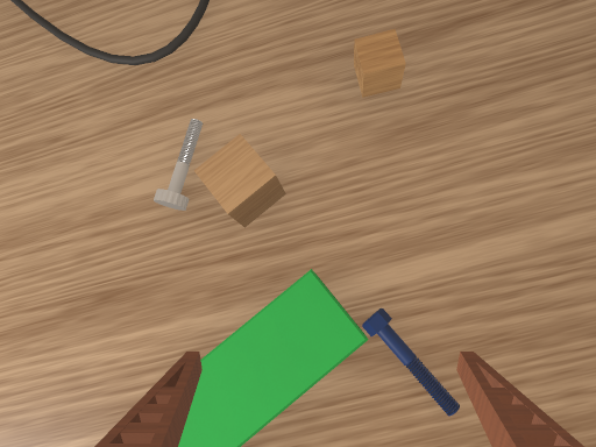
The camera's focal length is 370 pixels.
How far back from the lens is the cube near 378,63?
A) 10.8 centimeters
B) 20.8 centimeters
B)
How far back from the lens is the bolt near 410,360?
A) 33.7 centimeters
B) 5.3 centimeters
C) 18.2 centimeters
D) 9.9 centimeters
C)
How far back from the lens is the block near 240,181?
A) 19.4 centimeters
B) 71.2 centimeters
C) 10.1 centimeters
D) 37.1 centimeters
A)
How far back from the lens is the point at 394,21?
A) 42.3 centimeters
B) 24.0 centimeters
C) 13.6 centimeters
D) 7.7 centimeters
B)
